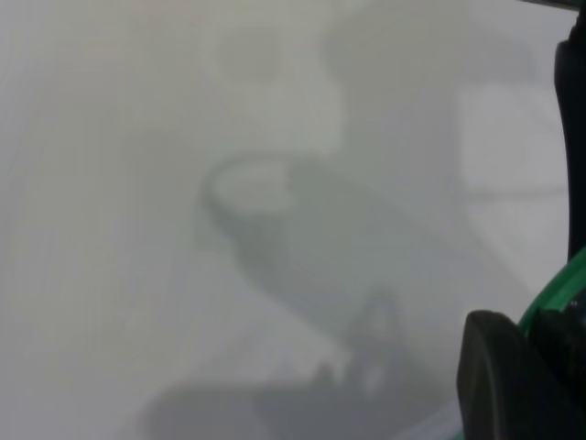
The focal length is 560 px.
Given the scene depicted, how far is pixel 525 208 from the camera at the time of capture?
1.031 ft

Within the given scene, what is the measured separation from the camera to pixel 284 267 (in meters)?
0.28

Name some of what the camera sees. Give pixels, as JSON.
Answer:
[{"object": "green zipper", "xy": [556, 296]}]

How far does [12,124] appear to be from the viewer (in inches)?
11.76

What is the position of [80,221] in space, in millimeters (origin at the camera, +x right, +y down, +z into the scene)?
(-109, -3, 281)

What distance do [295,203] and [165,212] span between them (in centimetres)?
6.7

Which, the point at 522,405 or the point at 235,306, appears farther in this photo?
the point at 235,306

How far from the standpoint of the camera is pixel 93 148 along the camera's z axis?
0.969ft

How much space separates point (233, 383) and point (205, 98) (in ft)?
0.51

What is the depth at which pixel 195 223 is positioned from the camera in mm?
284

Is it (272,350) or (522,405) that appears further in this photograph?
(272,350)

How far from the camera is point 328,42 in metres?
0.34

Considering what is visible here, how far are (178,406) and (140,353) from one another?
0.097ft

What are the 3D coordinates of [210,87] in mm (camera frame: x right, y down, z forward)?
(-51, -79, 319)

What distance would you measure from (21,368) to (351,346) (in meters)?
0.15

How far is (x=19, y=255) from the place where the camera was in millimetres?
272

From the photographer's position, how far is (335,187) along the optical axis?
0.30 metres
